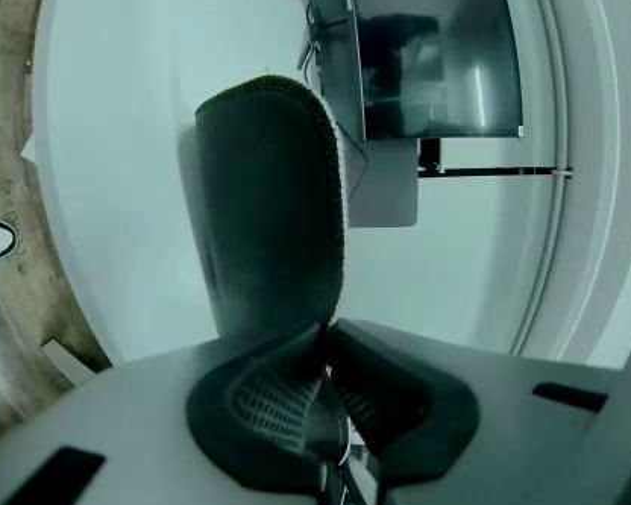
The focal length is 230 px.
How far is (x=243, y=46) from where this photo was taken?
0.190m

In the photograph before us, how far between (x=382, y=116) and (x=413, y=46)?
16.7 centimetres

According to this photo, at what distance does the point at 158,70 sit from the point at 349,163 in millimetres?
529

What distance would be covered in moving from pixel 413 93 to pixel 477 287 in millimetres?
995

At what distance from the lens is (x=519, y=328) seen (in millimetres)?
1069

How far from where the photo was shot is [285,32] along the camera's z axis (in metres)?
0.288

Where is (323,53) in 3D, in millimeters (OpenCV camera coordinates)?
(17, -524, 471)

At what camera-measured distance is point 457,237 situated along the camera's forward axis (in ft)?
2.976

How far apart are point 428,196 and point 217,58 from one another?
35.26 inches

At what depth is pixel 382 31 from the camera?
0.325 m

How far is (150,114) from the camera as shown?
11.0cm

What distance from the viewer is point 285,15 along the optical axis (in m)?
0.277

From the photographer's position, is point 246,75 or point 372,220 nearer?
point 246,75

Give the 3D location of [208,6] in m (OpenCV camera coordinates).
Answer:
(-0.103, -0.216, 0.125)

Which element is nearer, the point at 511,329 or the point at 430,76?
the point at 430,76

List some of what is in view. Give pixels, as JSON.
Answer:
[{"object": "mat", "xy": [267, 200]}]

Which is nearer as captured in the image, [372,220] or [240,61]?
[240,61]

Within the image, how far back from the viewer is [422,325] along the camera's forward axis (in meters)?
1.128
